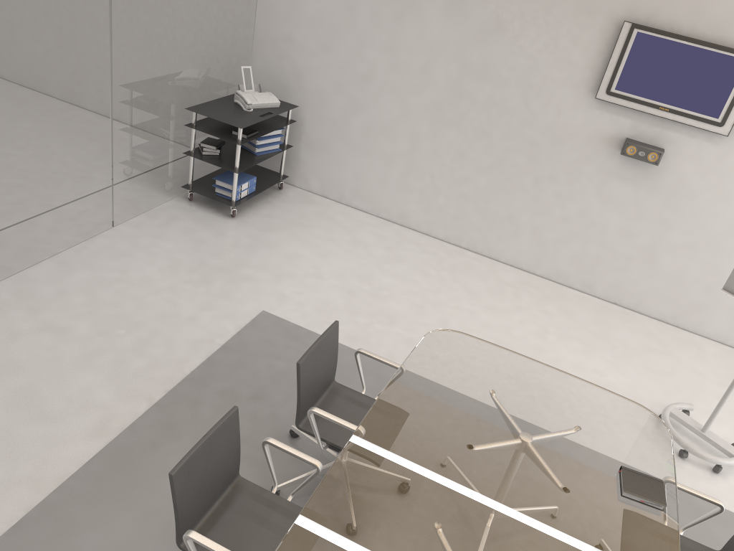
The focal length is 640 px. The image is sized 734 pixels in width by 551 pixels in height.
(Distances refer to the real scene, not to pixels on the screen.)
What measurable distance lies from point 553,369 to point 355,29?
3.65 m

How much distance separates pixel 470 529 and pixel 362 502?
421 mm

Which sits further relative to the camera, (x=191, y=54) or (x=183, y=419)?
(x=191, y=54)

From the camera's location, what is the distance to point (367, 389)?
4.07 metres

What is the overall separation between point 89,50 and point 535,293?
13.0 feet

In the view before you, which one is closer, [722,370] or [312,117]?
[722,370]

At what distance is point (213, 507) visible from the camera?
103 inches

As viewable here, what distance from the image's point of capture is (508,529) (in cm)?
244

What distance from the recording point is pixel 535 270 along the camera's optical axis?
5887 mm

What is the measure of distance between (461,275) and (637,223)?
60.4 inches

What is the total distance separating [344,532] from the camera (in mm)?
2282

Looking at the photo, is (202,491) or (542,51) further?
(542,51)

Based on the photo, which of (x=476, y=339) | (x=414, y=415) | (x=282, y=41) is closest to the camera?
(x=414, y=415)

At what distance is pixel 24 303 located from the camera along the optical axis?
4129 millimetres

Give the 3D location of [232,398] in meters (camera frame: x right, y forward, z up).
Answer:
(-0.80, 3.76, -0.73)

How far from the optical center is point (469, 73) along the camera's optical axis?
17.7ft

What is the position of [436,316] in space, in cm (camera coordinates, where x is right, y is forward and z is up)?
(54, 496, -32)

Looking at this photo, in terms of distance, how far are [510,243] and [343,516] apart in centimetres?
399

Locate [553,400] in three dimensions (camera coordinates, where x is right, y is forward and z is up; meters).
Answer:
(0.93, 3.17, -0.62)

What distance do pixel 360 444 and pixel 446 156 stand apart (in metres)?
3.67

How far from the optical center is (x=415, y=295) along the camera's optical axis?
5178mm

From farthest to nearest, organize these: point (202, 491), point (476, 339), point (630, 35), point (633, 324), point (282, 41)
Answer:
point (282, 41) → point (633, 324) → point (630, 35) → point (476, 339) → point (202, 491)

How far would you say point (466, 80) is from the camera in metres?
5.43
